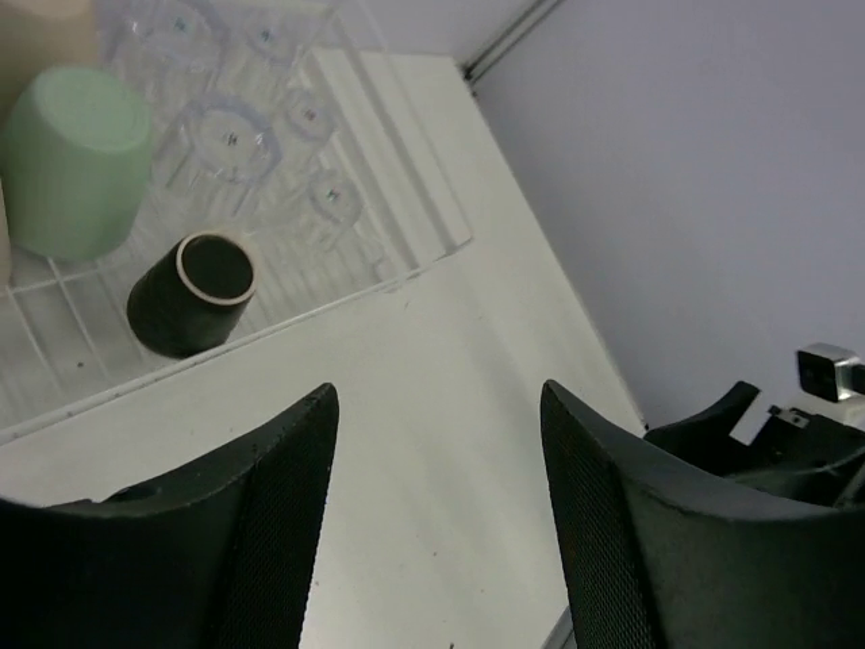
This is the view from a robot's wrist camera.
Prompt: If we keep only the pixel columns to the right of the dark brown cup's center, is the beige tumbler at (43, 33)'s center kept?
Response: No.

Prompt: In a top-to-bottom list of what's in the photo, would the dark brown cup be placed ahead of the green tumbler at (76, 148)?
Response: No.

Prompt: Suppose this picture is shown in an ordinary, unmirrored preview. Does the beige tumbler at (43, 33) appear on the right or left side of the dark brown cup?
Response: Left.

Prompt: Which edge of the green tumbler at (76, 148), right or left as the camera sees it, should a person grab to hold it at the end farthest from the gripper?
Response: Left.

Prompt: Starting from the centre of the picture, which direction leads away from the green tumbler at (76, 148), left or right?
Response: Right.

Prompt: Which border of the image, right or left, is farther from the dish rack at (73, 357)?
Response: Right.

